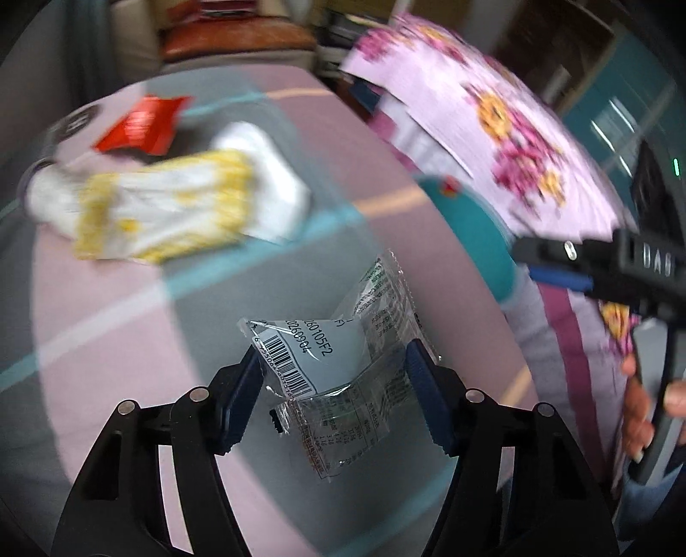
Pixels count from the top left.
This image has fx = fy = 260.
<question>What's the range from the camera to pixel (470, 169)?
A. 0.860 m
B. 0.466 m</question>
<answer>B</answer>
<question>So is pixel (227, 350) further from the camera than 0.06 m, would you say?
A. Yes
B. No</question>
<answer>A</answer>
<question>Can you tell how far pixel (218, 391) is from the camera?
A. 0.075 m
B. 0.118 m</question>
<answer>A</answer>
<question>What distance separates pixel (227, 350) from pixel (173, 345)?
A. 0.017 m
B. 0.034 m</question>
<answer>B</answer>
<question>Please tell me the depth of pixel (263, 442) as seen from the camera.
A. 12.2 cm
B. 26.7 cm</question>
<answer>A</answer>
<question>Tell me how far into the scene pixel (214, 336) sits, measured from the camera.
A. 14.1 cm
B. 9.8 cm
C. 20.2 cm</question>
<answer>A</answer>
